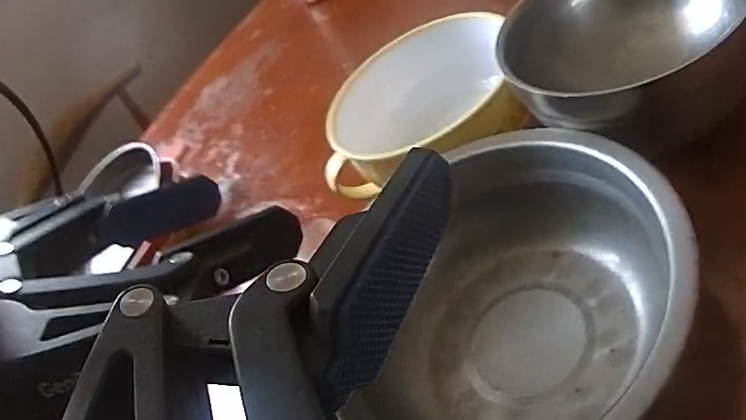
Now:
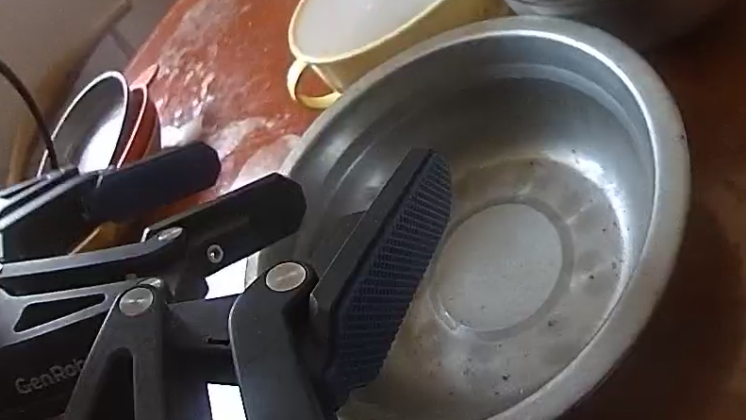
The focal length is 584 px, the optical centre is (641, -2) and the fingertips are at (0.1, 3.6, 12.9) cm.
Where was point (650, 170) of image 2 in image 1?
[663, 256]
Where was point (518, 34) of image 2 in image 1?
[544, 144]
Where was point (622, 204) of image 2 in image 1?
[638, 289]
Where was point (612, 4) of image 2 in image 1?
[629, 121]
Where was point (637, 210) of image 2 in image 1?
[651, 293]
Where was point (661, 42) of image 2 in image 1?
[672, 149]
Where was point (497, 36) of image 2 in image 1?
[525, 145]
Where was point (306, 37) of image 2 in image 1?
[344, 133]
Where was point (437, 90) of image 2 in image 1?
[469, 189]
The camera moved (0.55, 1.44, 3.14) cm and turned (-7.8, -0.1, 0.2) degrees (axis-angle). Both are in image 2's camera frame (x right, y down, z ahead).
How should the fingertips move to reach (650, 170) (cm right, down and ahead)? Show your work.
Same point in image 1: (663, 256)
Lens distortion: too large to triangulate
Depth ~ 14.8 cm
Right of the camera = (x - centre x) * depth / focal length = (650 - 641) * 14.8 / 584 = 0.2 cm
Down from the camera = (y - centre y) * depth / focal length = (170 - (-2)) * 14.8 / 584 = 4.4 cm
Offset = (right, down, depth) - fingertips = (0.2, 4.4, 14.8) - (0.1, 3.6, 12.9) = (0.1, 0.8, 1.9) cm
Is that point where the fingertips would close? no
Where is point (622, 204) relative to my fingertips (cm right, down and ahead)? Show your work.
Same point in image 1: (638, 289)
Lens distortion: noticeable, but triangulation still works here
Corrected for the turn = (638, 289) rotated by (7.8, 0.1, -0.2) degrees = (640, 196)
Disparity in x = 640 - 622 = 18 px
Pixels from centre = 640 - 641 = -1 px
Depth = (focal length * move right - pixels from centre * move ahead) / disparity = (584 * 0.55 - (-1) * 3.14) / 18 = (321.2 - (-3.14)) / 18 = 324.34 / 18 = 18.0 cm
Right of the camera ~ -0.6 cm
Down from the camera ~ 6.6 cm
Offset = (right, down, depth) - fingertips = (-0.6, 6.6, 18.0) - (0.1, 3.6, 12.9) = (-0.7, 3.0, 5.1) cm
Is that point where the fingertips would close? no
